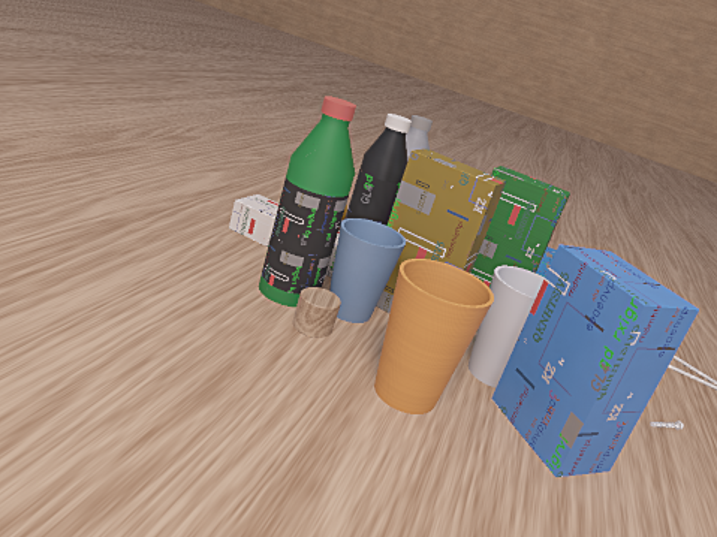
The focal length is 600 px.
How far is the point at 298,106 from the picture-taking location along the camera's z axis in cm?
155.1

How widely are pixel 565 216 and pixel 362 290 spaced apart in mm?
862

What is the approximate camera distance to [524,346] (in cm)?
51.1

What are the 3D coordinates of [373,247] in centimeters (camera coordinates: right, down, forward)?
(1.4, -2.0, 55.9)

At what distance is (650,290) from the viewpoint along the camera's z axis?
439 mm

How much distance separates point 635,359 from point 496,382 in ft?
0.508

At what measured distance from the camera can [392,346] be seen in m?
0.478

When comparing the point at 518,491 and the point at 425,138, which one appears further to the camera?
the point at 425,138

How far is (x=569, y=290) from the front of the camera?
1.542ft

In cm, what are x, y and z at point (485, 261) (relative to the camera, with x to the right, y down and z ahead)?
(15.0, -0.9, 70.3)

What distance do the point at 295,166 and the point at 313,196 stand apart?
3.2cm

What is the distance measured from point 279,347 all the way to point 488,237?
0.295 meters

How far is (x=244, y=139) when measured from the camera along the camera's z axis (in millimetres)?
1110

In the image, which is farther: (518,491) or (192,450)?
(518,491)

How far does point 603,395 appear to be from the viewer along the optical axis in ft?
1.442

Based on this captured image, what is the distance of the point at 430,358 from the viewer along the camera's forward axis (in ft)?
1.521

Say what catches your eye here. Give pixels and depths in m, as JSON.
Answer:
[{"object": "cup", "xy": [428, 332], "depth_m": 0.453}, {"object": "bottle", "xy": [380, 174], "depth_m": 0.708}, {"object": "cylinder", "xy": [316, 311], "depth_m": 0.546}]
